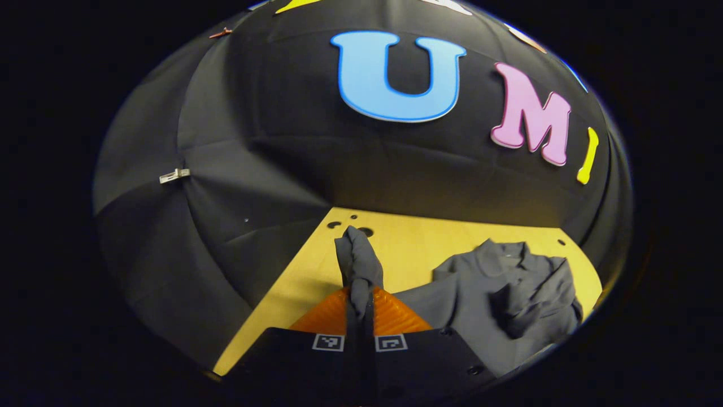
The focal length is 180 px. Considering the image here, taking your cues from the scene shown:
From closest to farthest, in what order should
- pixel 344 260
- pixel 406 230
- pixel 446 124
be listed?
pixel 344 260
pixel 446 124
pixel 406 230

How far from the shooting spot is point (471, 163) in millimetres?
420

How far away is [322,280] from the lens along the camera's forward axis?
0.36 meters

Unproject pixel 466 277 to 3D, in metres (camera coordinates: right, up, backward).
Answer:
(0.246, -0.182, -0.337)

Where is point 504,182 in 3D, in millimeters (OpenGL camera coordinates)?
(450, 89, -427)

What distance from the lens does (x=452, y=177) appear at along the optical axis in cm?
46.3

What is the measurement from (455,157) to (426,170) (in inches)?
3.66

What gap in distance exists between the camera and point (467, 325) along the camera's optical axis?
215 millimetres

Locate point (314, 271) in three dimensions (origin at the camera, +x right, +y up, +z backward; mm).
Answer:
(-104, -164, -382)

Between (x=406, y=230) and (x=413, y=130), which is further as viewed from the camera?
(x=406, y=230)

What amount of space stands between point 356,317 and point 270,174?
0.53m

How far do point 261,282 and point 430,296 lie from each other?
57.5 centimetres

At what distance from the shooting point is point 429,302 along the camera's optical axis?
0.28 meters

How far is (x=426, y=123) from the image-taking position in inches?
14.81

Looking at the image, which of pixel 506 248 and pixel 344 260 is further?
pixel 506 248

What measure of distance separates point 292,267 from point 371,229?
10.54 inches

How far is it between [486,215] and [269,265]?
0.79 m

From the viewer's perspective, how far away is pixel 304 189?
21.89 inches

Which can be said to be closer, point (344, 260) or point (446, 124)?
point (344, 260)

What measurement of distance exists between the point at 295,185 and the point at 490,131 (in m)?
0.60

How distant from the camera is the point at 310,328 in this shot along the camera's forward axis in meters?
0.07

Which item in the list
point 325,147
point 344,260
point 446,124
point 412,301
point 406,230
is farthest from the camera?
point 406,230

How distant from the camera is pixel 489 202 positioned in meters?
0.49
